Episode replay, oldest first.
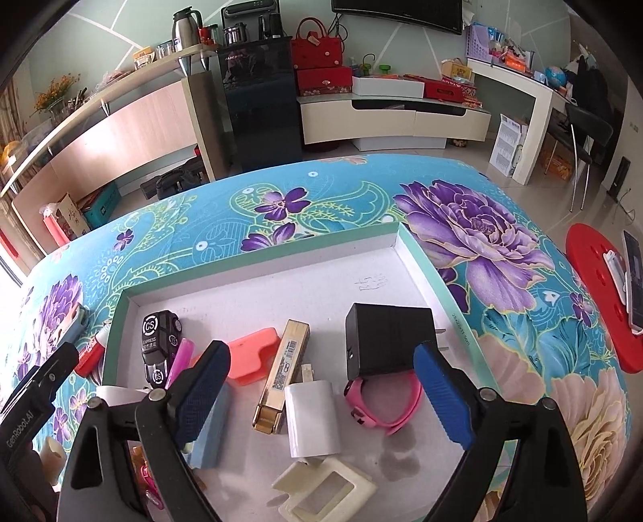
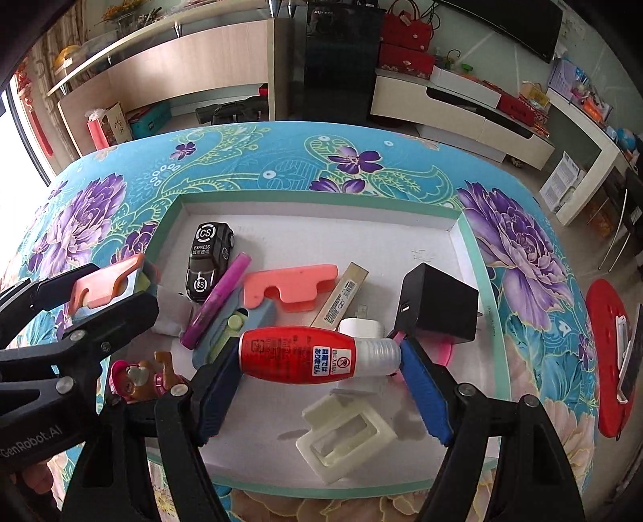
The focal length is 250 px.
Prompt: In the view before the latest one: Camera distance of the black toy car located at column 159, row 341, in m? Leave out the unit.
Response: 0.160

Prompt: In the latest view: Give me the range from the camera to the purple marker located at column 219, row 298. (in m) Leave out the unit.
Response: 0.167

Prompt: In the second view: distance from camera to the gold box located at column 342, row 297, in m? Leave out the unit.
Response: 0.170

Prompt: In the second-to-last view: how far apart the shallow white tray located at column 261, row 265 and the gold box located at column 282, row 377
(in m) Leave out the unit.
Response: 0.108

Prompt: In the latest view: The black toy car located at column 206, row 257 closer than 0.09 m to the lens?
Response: no

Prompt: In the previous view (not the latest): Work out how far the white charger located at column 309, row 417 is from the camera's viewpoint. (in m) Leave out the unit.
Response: 0.112

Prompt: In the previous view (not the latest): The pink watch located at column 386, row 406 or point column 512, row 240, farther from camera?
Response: point column 512, row 240

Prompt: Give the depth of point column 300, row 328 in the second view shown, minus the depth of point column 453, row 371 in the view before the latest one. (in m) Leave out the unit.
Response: 0.032

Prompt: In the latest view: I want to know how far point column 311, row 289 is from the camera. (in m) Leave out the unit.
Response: 0.174

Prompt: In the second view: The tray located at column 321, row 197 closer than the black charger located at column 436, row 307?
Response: no

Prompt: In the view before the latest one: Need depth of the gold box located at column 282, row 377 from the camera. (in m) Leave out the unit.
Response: 0.148

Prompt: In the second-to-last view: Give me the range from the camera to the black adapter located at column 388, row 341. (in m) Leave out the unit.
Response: 0.128

